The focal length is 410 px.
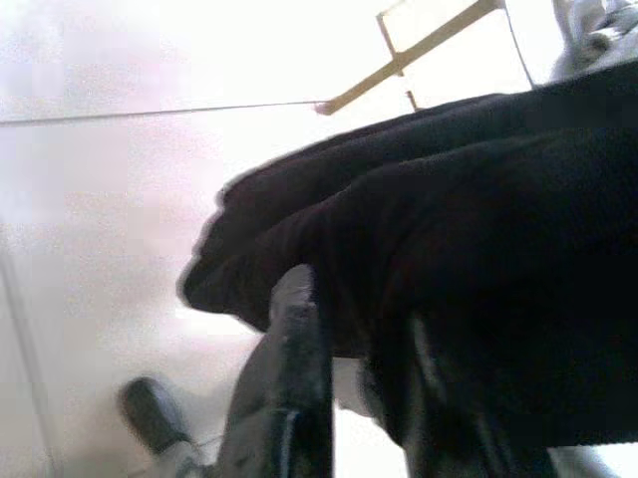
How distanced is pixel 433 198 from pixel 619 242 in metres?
0.03

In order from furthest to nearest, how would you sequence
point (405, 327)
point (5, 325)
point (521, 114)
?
point (5, 325), point (521, 114), point (405, 327)

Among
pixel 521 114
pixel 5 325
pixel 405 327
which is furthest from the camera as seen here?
pixel 5 325

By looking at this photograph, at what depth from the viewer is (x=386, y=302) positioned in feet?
0.26

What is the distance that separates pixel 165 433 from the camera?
1.974 ft

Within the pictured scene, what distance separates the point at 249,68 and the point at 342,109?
0.657 ft

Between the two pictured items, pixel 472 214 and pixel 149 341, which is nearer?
pixel 472 214

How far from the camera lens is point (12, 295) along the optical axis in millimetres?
570

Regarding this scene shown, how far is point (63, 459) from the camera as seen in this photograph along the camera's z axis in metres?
0.58

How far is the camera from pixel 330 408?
6.4cm

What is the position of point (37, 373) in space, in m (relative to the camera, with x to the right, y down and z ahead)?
(-0.407, 0.189, 0.574)

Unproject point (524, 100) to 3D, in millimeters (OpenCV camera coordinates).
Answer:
(54, -38, 104)

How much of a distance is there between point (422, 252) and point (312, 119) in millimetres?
785

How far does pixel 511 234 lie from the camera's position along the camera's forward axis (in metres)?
0.07

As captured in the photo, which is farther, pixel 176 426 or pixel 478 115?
pixel 176 426

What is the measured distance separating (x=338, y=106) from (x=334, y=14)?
208 mm

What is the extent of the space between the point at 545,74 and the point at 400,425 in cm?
51.8

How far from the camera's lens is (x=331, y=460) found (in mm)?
63

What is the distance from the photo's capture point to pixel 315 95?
82.4 cm

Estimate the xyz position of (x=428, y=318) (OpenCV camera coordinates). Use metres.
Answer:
(0.019, 0.013, 0.071)

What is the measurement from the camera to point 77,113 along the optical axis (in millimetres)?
628

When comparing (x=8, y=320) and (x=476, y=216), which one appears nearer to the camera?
(x=476, y=216)

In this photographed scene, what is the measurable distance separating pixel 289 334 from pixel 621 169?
0.06 m
